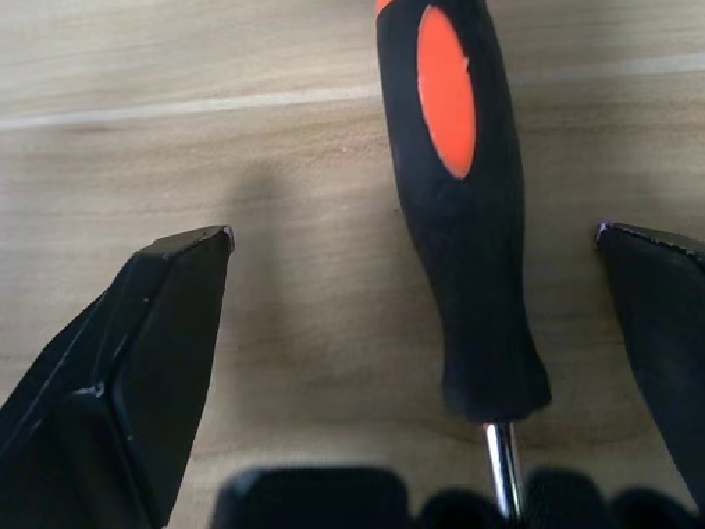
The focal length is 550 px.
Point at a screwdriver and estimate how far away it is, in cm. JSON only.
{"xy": [444, 80], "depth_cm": 10.1}
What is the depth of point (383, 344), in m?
0.109
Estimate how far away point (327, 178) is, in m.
0.124
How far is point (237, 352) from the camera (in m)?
0.112
